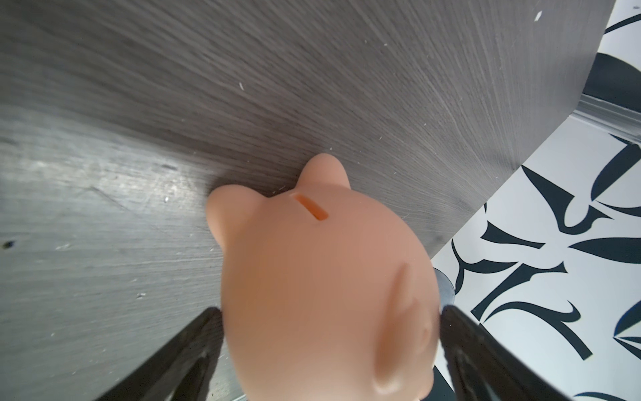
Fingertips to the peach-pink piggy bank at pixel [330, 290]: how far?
roughly 2.6 cm
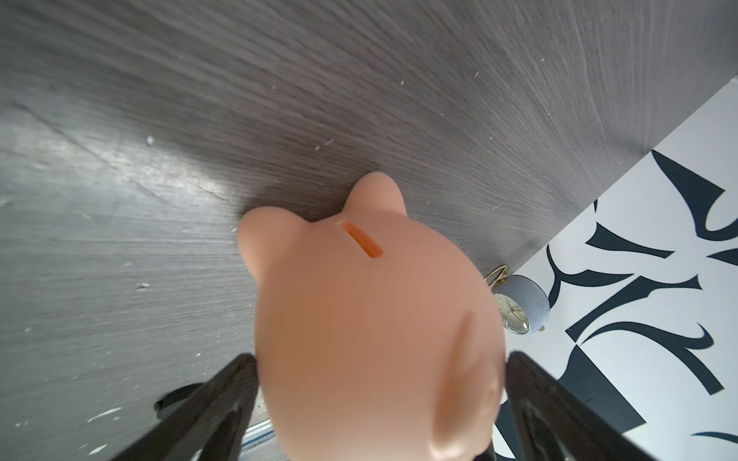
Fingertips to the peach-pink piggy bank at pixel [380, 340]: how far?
roughly 2.6 cm
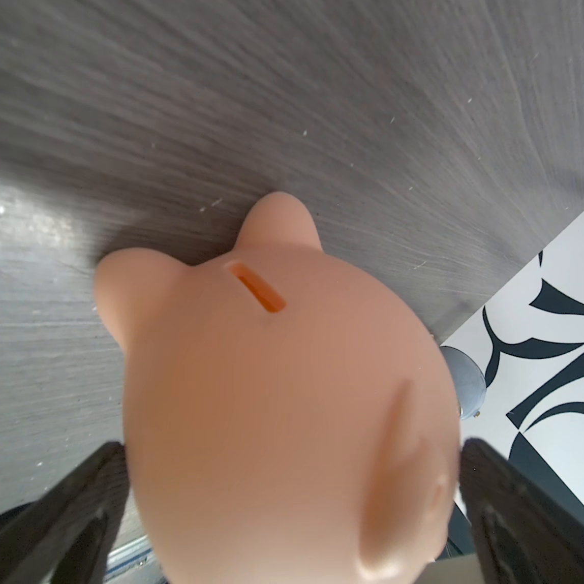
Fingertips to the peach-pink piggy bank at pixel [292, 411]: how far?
roughly 2.9 cm
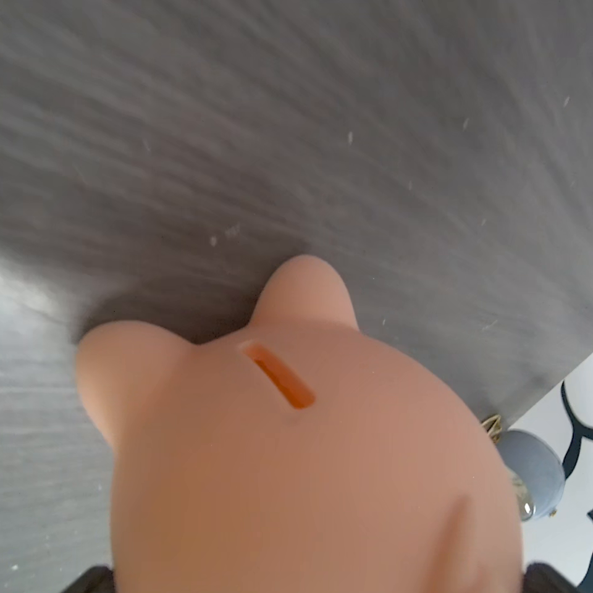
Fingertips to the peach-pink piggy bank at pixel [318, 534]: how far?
roughly 2.8 cm
